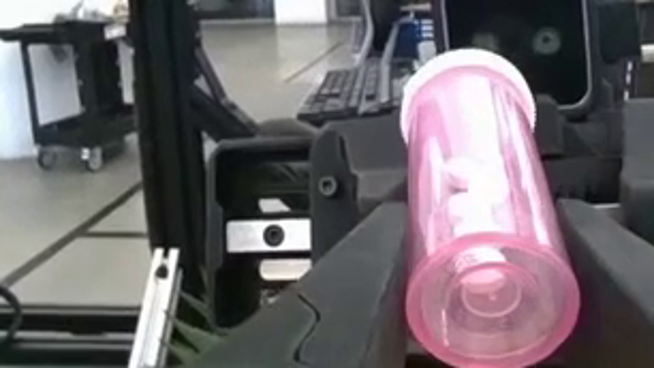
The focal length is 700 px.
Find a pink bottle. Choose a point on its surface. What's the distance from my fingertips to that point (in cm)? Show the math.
Where the fingertips would meet: pixel (477, 232), depth ≈ 10.9 cm
Pink bottle: pixel (492, 296), depth ≈ 8.9 cm
Forward = object depth - fingertip depth = 8.9 - 10.9 = -2.0 cm
Right of the fingertips ≈ 0.0 cm
Down from the fingertips ≈ 0.5 cm
Distance = √(forward² + right² + down²) = √((-2.0)² + 0.0² + 0.5²) = 2.1 cm
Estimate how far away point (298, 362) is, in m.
0.060
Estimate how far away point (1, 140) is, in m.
4.002
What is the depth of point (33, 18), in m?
3.933
